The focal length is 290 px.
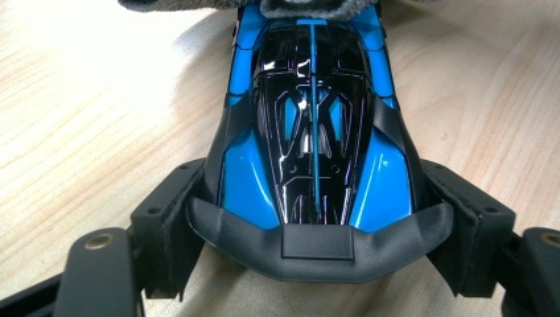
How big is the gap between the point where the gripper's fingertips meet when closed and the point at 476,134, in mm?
78

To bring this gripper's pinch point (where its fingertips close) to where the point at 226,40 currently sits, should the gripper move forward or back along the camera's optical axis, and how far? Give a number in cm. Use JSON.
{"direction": "forward", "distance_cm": 4.5}

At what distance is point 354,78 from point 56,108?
0.451 ft

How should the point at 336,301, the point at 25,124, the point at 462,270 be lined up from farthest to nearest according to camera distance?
the point at 25,124
the point at 336,301
the point at 462,270

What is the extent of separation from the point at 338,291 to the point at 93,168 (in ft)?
0.352

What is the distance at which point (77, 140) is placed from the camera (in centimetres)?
12.5

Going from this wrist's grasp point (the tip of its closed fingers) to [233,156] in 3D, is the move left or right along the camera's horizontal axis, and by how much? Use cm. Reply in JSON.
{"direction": "left", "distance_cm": 2.3}

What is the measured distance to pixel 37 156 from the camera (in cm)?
12.1

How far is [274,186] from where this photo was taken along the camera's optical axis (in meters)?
0.073

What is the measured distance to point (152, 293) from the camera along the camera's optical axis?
0.221 feet

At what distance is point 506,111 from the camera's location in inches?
5.12

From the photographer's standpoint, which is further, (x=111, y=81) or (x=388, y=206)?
(x=111, y=81)

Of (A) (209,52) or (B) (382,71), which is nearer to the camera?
(B) (382,71)

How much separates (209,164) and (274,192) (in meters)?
0.021

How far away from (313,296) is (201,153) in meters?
0.070

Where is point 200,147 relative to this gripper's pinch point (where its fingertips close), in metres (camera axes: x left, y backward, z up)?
(0.044, -0.010, 0.011)

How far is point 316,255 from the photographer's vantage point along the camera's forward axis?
0.061 metres

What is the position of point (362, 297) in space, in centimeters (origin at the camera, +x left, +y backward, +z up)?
(-2.7, -9.2, -4.5)

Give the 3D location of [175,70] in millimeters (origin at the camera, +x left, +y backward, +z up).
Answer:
(53, -146, 45)

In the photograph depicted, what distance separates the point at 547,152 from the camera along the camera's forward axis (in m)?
0.119

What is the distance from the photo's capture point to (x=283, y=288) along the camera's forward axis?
94 mm

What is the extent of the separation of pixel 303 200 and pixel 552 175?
112mm

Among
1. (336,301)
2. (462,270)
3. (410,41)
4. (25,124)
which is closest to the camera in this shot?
(462,270)

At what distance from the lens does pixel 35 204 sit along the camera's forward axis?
110 millimetres

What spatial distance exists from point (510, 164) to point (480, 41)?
0.256 feet

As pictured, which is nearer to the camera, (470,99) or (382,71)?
(382,71)

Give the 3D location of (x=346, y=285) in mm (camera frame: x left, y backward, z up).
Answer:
(-22, -94, -42)
